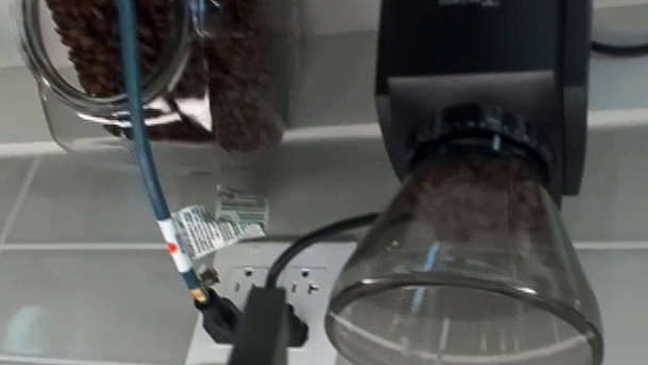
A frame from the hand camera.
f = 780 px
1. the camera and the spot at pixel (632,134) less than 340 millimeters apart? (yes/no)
No
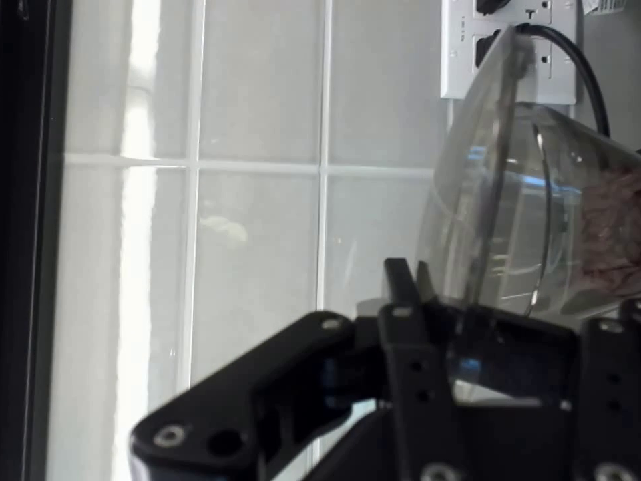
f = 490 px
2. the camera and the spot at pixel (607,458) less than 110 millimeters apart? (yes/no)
Yes
